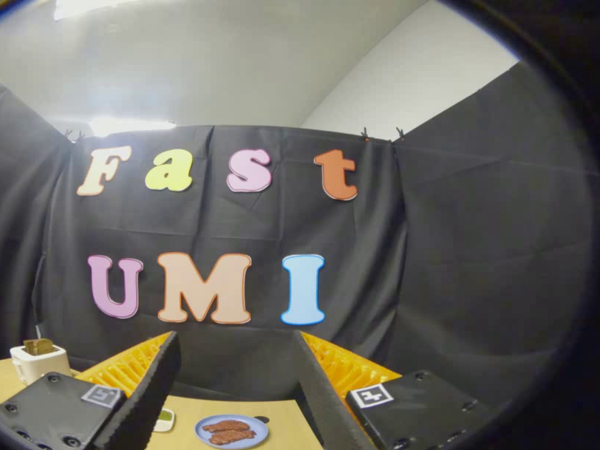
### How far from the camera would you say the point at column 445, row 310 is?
69.2 cm from the camera.

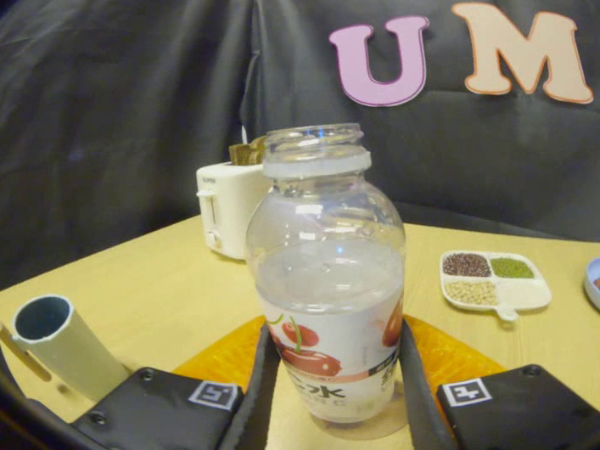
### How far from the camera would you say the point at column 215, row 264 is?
43.3 cm from the camera.

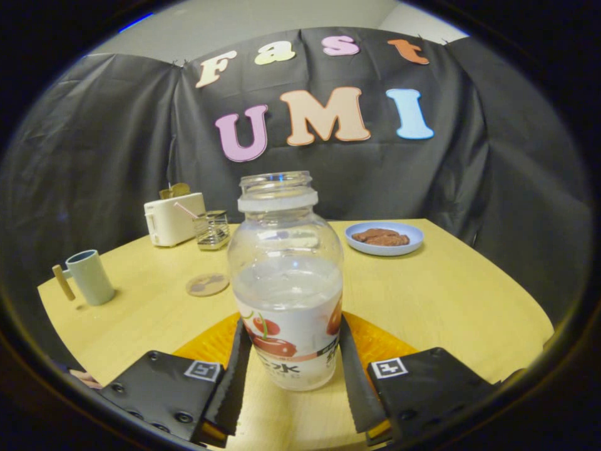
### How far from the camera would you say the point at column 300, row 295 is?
9.0 cm from the camera.

